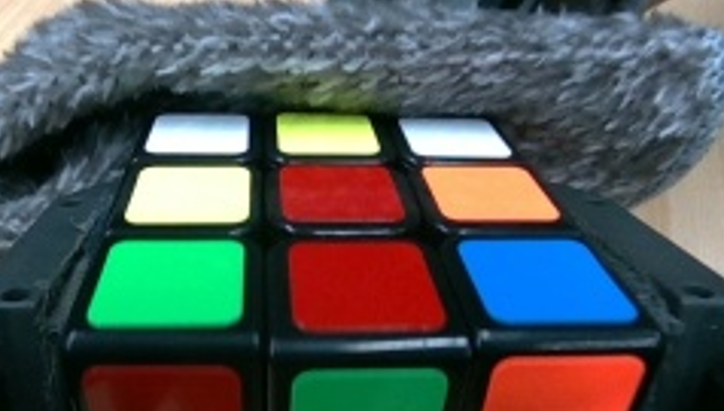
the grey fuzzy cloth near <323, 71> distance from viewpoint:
10.2 centimetres
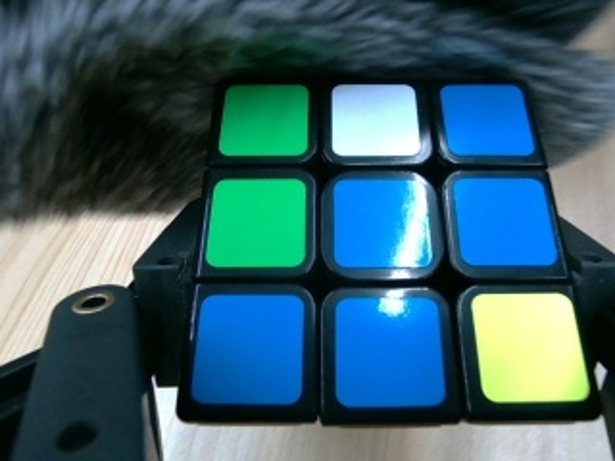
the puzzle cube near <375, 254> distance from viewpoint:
7.4 centimetres
